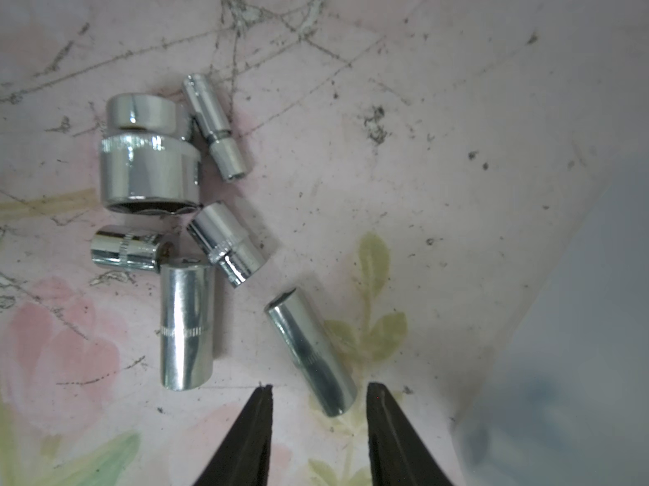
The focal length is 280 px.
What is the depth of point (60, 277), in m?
0.125
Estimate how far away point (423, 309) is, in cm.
11.6
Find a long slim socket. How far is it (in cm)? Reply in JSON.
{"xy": [310, 352], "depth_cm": 10.6}
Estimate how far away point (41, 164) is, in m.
0.119
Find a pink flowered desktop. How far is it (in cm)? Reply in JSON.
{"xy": [418, 150], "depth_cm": 10.9}
